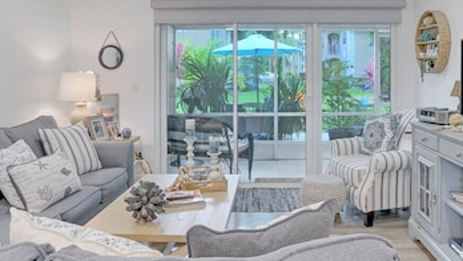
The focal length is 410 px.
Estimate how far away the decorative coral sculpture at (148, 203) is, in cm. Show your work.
Endpoints: (124, 200), (167, 200)
Real span ≈ 24.7 cm
Span in pixels = 167 - 124 = 43 px
Distance from the camera = focal length * real span / span in pixels = 410 * 24.7 / 43 = 235.5 cm
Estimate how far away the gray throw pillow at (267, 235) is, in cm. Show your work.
Endpoints: (187, 248), (334, 220)
Real span ≈ 39.2 cm
Span in pixels = sqrt((334 - 187)^2 + (248 - 220)^2) = 150 px
Distance from the camera = focal length * real span / span in pixels = 410 * 39.2 / 150 = 107.1 cm
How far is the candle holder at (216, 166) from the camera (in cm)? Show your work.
Endpoints: (216, 152), (217, 180)
Real span ≈ 21.2 cm
Span in pixels = sqrt((217 - 216)^2 + (180 - 152)^2) = 28 px
Distance from the camera = focal length * real span / span in pixels = 410 * 21.2 / 28 = 310.4 cm
